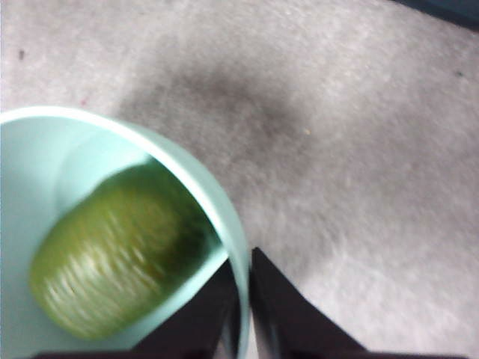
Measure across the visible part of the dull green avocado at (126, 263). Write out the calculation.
Real size ~ 4.3 cm
Opposite edges: (76, 206), (161, 302)
Apparent size = sqrt((161 - 76)**2 + (302 - 206)**2) = 128 px
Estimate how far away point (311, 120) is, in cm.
13.6
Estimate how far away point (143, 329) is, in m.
0.14
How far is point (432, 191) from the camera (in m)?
0.13
